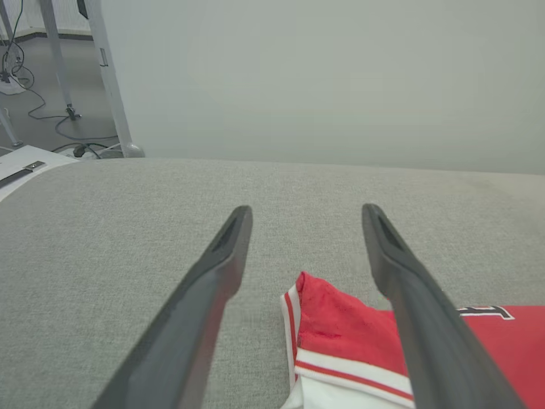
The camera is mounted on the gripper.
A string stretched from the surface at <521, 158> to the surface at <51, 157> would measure 115 centimeters.
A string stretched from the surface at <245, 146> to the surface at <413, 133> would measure 38 centimeters.
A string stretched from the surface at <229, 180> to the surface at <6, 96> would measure 154 centimeters.
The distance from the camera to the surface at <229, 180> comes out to 37 centimeters.
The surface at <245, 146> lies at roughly 63 centimeters from the camera.
